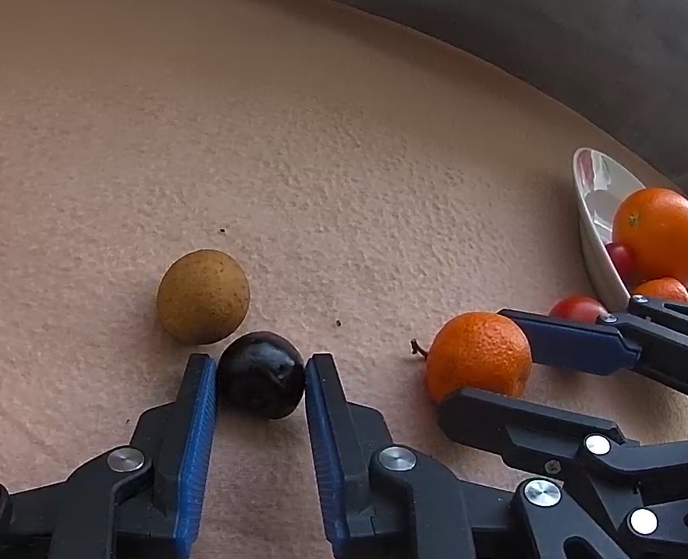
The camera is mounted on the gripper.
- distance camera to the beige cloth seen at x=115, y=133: 0.15 m
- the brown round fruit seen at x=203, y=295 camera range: 0.12 m
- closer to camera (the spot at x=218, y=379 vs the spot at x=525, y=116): the spot at x=218, y=379
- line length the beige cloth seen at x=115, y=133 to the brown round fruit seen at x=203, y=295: 0.08 m
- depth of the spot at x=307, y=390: 0.11 m
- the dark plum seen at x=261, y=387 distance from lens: 0.12 m
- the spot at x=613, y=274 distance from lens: 0.21 m
